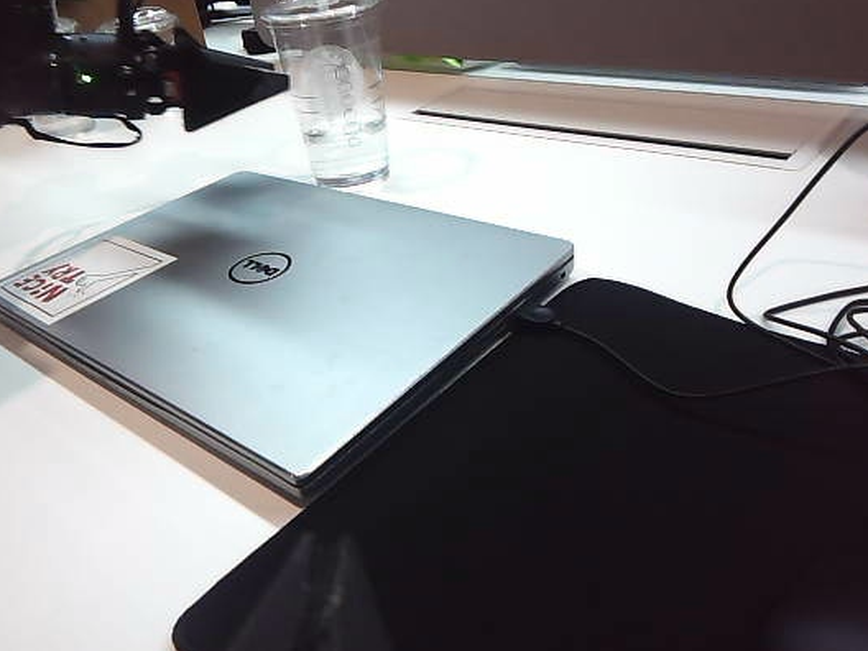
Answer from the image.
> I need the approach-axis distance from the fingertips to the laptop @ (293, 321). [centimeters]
approx. 28 centimeters
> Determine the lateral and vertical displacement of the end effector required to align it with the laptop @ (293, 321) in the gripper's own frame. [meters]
0.06 meters to the left; 0.16 meters down
